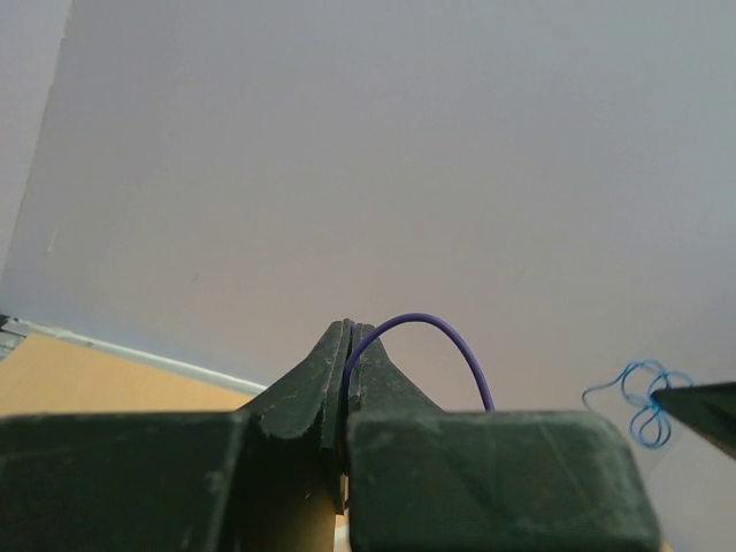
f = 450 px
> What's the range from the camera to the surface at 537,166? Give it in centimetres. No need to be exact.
about 62 cm
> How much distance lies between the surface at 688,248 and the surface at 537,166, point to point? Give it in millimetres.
about 318 mm
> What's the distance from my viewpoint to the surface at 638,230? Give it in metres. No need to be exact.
about 0.69 m
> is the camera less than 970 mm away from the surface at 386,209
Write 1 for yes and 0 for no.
1
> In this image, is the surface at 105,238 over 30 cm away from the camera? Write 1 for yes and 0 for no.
1
